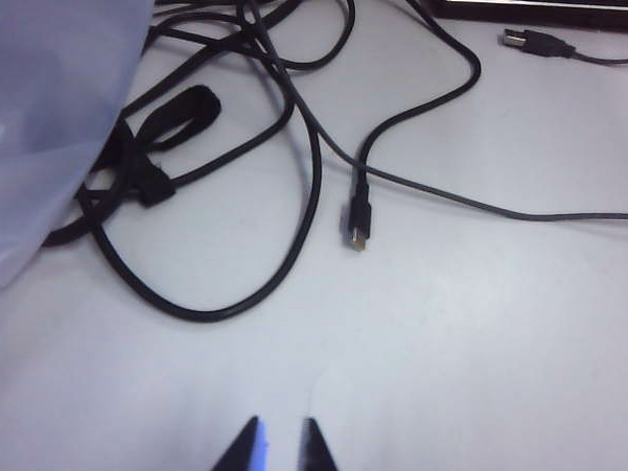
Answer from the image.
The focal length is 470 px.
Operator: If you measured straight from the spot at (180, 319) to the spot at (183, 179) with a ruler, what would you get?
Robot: 65 mm.
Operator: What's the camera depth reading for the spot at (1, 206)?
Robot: 168 mm.
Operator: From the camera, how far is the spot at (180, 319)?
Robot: 172 mm.
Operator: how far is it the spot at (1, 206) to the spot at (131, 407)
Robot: 83 mm.
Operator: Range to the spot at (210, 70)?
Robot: 257 mm.
